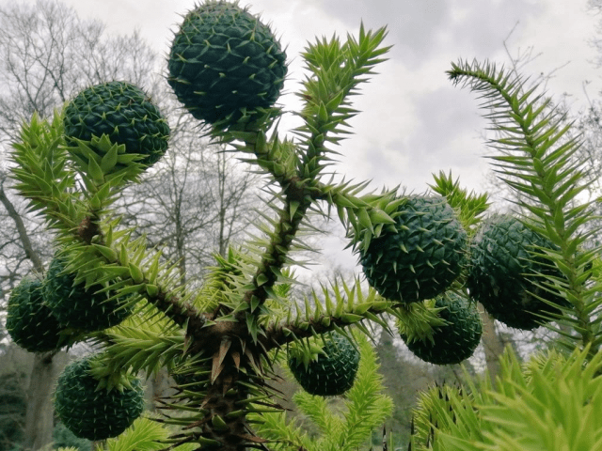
Query: Determine the length of the spiky green cone at <510, 273>.
Result: I'd put the spiky green cone at <510, 273> at 0.155 metres.
Query: Distance of the spiky green cone at <510, 273> from the lens?
Result: Around 0.904 metres.
